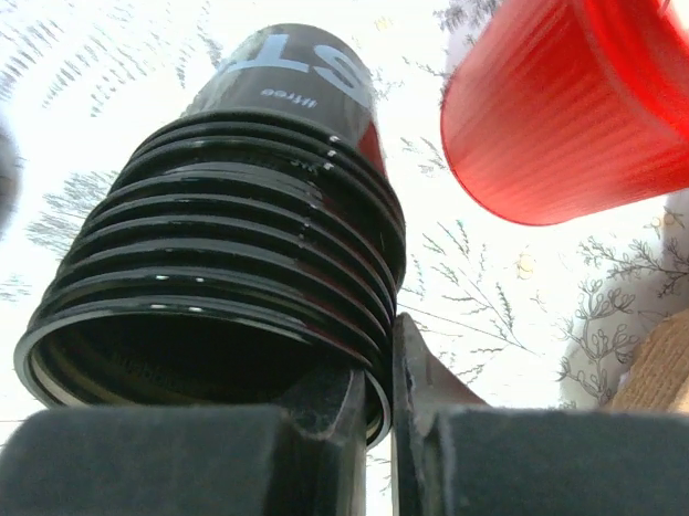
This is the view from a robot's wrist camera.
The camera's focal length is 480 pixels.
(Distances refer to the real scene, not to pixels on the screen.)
Going straight from the spot at pixel [306, 271] to the spot at pixel [400, 135] covers 0.166 m.
As for the spot at pixel [564, 385] and the spot at pixel [549, 41], the farther away is the spot at pixel [564, 385].
The spot at pixel [116, 51] is at a depth of 0.238 m.
The estimated distance from the spot at pixel [116, 51] to the spot at pixel [667, 126] is 0.237 m.
The spot at pixel [211, 284] appears at a camera distance of 0.091 m.
Between the spot at pixel [211, 284] and the spot at pixel [564, 385], the distance is 0.220 m.
